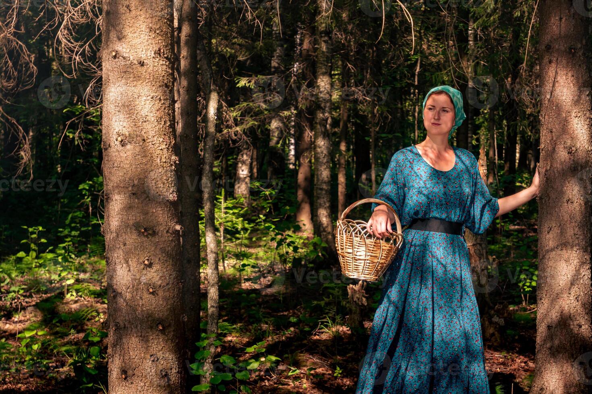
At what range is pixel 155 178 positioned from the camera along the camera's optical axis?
104 inches

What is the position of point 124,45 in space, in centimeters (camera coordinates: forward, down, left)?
(255, -75, 84)

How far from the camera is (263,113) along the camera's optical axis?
1045 cm

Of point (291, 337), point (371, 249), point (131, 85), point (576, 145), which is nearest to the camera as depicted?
point (131, 85)

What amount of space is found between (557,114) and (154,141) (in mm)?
2764

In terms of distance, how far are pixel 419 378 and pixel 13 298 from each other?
18.6 feet

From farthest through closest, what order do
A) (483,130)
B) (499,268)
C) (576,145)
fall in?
1. (483,130)
2. (499,268)
3. (576,145)

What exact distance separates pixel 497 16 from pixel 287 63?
4783 millimetres

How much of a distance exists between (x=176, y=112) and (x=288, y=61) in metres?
6.97

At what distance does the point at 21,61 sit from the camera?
19.1 feet

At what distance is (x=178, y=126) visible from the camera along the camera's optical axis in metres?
4.88

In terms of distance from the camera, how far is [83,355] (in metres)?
4.98

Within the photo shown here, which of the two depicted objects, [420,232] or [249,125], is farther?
[249,125]

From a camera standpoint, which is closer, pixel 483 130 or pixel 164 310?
pixel 164 310

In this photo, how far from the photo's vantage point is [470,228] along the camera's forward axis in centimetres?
352

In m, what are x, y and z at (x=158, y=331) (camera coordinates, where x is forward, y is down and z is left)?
(2.67, 0.69, 0.71)

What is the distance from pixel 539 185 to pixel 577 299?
2.83 ft

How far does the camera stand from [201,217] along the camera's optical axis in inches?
363

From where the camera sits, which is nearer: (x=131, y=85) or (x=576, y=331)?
(x=131, y=85)

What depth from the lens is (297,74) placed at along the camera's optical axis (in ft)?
33.6

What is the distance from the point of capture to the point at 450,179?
3.41 m

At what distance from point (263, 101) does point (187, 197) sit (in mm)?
5865

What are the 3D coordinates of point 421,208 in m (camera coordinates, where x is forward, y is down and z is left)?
(3.35, 0.07, -0.81)
